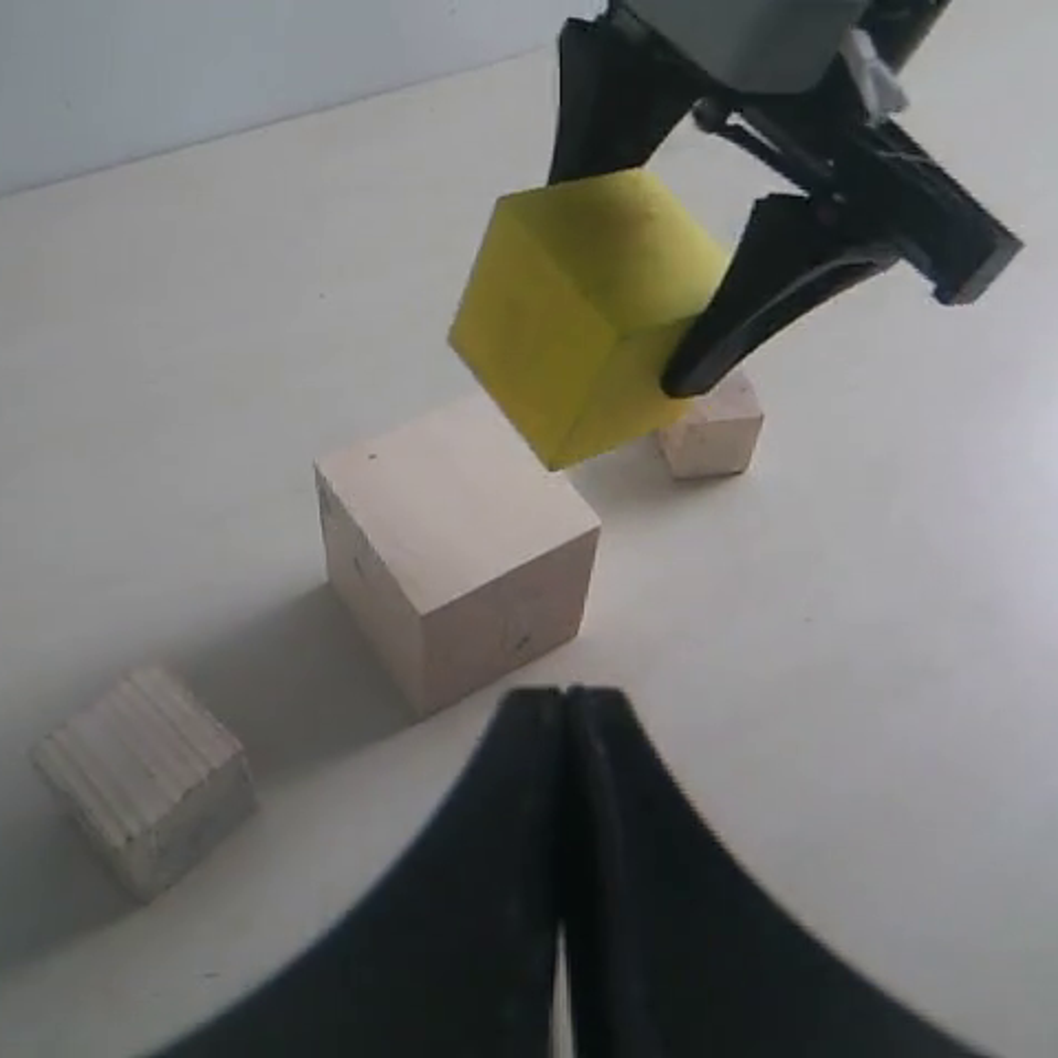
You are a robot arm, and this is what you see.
Is it the small pale wood cube at (153,781) or the yellow cube at (598,270) that's closer to the camera?
The yellow cube
What's the minimum gripper opening that fits around the yellow cube at (598,270)? A rough figure will do.
About 3 in
If you measured straight from the yellow cube at (598,270) to the small pale wood cube at (153,781) with a ruler, what would you get? A rough figure will do.
About 9 in
